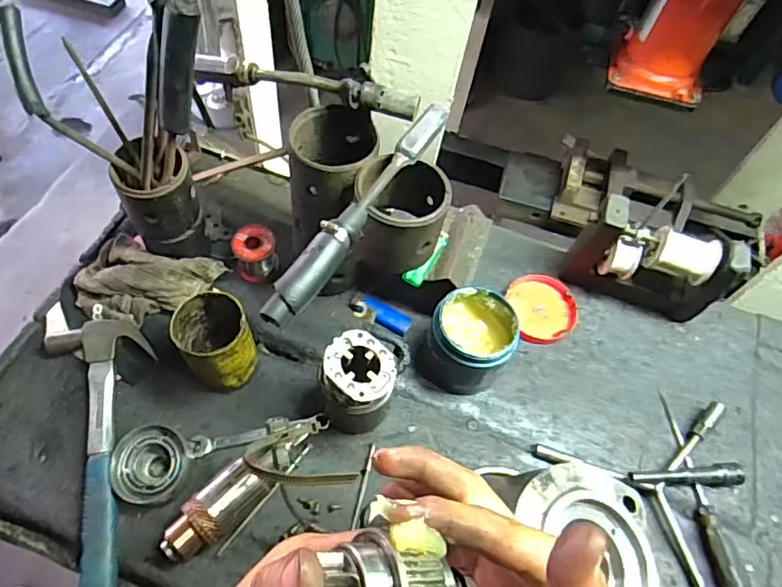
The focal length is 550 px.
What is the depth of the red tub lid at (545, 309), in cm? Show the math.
Edges: (507, 300), (575, 301)
True size ~ 8.8 cm
Size in the image = sqrt((575 - 507)**2 + (301 - 300)**2) = 68 px
Distance = focal length * true size / size in the image = 550 * 8.8 / 68 = 71.2 cm
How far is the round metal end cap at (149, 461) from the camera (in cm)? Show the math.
Edges: (149, 425), (149, 507)
True size ~ 8.7 cm
Size in the image = 507 - 425 = 82 px
Distance = focal length * true size / size in the image = 550 * 8.7 / 82 = 58.4 cm
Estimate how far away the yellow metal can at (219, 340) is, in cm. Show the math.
Edges: (193, 295), (239, 388)
True size ~ 11.4 cm
Size in the image = sqrt((239 - 193)**2 + (388 - 295)**2) = 104 px
Distance = focal length * true size / size in the image = 550 * 11.4 / 104 = 60.3 cm
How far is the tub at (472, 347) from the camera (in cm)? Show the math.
Edges: (495, 292), (442, 390)
True size ~ 12.7 cm
Size in the image = sqrt((495 - 442)**2 + (390 - 292)**2) = 111 px
Distance = focal length * true size / size in the image = 550 * 12.7 / 111 = 62.9 cm
